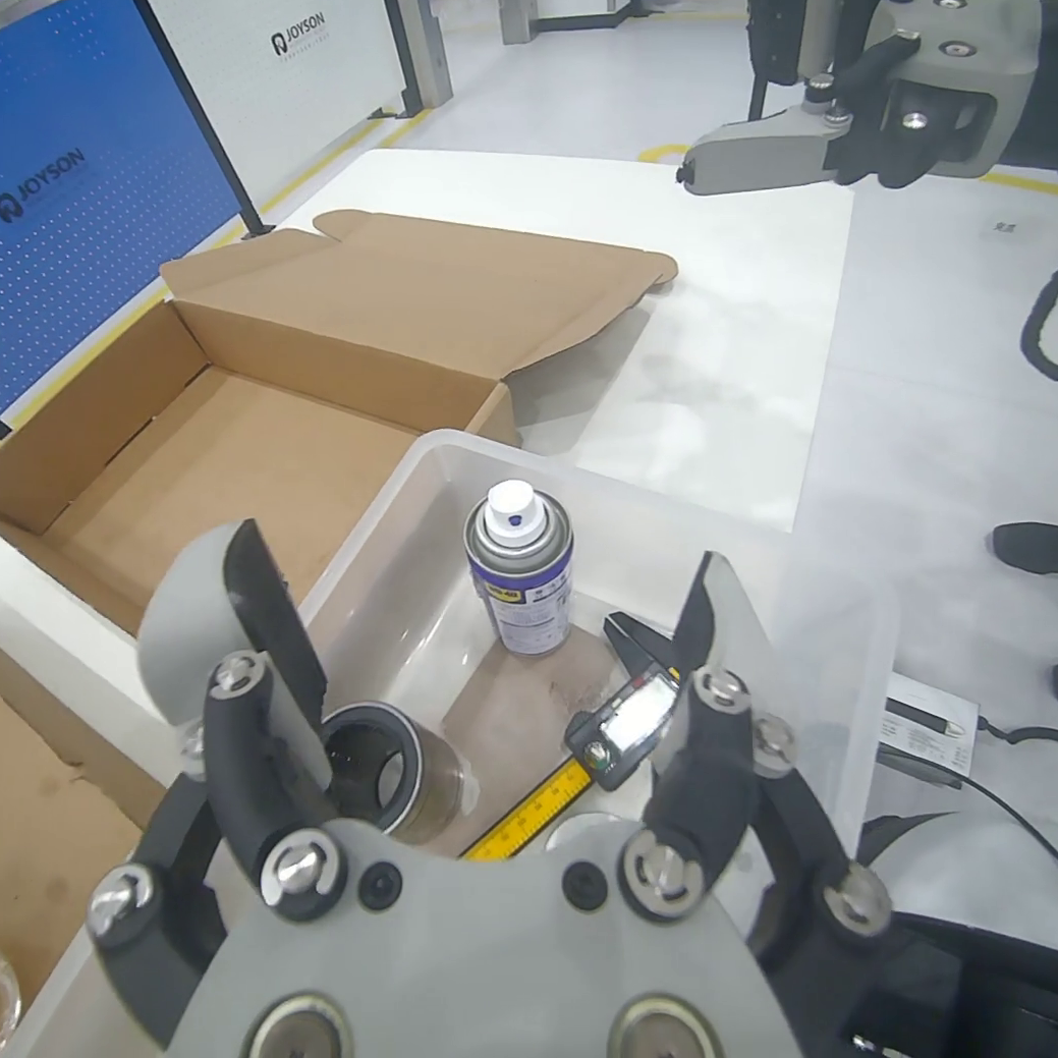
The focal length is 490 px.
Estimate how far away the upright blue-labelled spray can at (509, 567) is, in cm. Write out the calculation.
Physical size ≈ 3.8 cm
Endpoints: (469, 567), (569, 567)
Size in pixels = 569 - 469 = 100 px
Distance = focal length * physical size / size in pixels = 490 * 3.8 / 100 = 18.6 cm
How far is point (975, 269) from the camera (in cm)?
137.9
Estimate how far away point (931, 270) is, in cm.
140.4
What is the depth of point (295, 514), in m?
0.337
